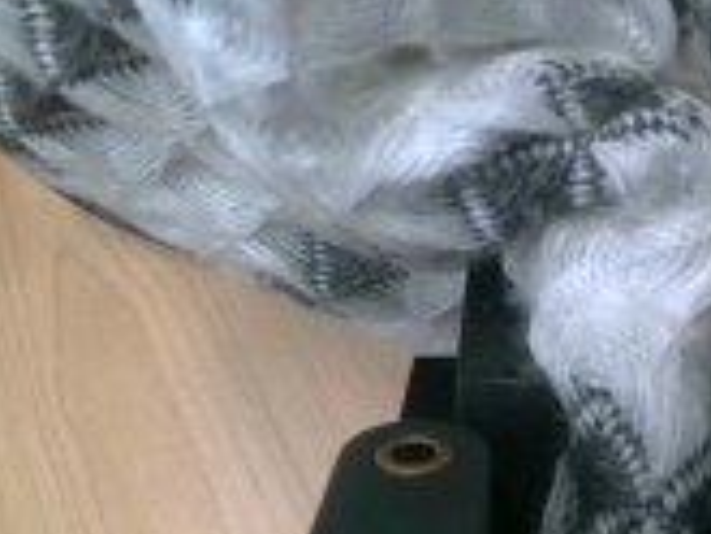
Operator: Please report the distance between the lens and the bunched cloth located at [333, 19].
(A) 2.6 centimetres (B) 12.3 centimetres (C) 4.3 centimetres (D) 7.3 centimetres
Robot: (D) 7.3 centimetres
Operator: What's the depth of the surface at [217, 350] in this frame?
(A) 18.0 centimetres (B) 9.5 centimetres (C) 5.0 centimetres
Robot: (A) 18.0 centimetres
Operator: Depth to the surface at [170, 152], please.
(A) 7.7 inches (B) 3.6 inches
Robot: (B) 3.6 inches
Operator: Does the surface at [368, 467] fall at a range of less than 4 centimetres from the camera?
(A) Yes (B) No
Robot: (B) No
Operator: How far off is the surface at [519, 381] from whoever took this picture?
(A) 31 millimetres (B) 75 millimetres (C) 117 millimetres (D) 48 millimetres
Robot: (B) 75 millimetres
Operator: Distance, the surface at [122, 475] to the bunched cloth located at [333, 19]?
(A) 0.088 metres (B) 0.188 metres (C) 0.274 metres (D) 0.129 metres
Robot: (D) 0.129 metres
